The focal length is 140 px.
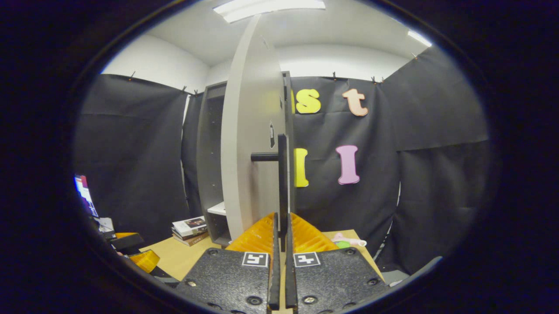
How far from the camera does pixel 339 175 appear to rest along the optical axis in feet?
3.047

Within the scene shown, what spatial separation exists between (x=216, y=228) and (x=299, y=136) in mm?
886

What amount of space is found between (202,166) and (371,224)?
123.4cm

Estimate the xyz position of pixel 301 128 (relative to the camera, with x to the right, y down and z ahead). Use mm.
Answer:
(158, -276, 1042)

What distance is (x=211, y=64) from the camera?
1.437 meters

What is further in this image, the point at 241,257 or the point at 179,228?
the point at 179,228

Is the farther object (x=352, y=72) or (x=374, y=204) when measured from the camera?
(x=352, y=72)

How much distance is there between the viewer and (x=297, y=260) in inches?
2.51

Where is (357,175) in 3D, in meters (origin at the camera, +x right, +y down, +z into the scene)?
(0.538, 0.128, 0.876)

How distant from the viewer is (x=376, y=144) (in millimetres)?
844

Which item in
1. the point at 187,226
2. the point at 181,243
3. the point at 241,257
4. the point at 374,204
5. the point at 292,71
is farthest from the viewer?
the point at 292,71

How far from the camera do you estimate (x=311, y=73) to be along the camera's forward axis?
1.047 metres

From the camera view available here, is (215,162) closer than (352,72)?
Yes

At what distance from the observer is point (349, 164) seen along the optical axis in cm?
89.4

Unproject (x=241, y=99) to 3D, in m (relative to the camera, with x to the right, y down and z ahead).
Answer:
(-0.044, -0.077, 0.140)

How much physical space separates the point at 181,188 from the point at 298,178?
1.062m

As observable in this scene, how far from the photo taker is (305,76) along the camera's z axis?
3.501 feet

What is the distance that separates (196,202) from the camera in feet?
3.425

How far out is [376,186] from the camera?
0.834 meters

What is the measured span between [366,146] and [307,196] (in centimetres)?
60.4

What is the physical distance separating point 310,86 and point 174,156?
139.4cm

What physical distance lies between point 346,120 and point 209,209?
107.4cm

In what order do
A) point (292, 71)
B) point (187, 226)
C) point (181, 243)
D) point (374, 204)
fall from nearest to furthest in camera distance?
1. point (181, 243)
2. point (187, 226)
3. point (374, 204)
4. point (292, 71)
